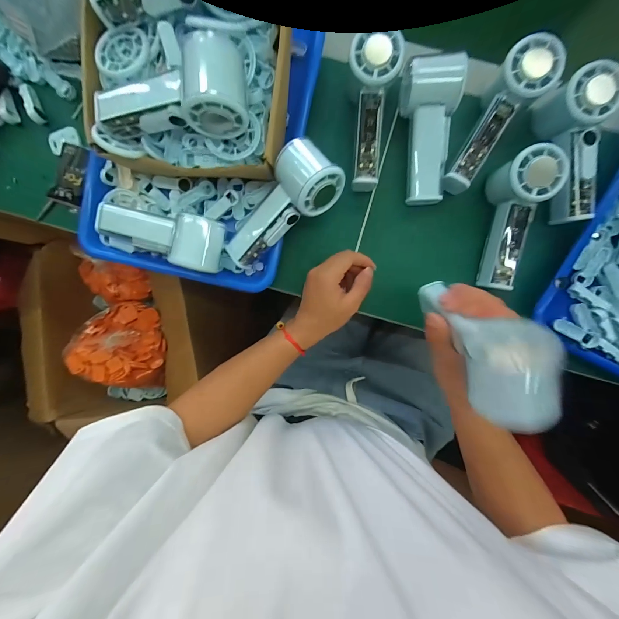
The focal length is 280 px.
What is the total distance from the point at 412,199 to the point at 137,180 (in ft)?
1.134

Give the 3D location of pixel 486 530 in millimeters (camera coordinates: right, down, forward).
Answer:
(147, 183, 231)

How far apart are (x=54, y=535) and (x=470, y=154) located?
0.471 metres

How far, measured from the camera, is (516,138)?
1.103 feet

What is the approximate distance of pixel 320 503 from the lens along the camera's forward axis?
0.195 meters

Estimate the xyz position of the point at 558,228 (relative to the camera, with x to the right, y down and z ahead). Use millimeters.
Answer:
(302, -99, 337)

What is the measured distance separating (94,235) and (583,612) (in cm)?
56.7

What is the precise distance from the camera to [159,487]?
19.2cm

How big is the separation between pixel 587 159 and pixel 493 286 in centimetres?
15.6

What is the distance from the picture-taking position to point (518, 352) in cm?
20.3

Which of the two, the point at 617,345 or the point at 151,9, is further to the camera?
the point at 617,345

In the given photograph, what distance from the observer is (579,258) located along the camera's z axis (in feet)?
1.111

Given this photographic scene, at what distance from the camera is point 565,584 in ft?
0.676

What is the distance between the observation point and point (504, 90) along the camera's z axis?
29.8cm

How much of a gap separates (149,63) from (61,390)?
0.689 meters

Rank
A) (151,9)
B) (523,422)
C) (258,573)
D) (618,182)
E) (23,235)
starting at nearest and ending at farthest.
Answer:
(258,573) < (523,422) < (151,9) < (618,182) < (23,235)

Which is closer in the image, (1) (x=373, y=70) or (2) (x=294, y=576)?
(2) (x=294, y=576)

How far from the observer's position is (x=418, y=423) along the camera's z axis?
435mm

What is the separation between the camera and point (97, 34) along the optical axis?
270 millimetres

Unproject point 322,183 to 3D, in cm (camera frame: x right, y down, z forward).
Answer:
(1.3, -12.5, 27.6)

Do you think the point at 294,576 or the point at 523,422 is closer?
the point at 294,576

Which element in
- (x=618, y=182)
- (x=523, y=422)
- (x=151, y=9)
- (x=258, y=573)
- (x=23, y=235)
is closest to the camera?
(x=258, y=573)

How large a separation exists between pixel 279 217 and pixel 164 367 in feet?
1.751
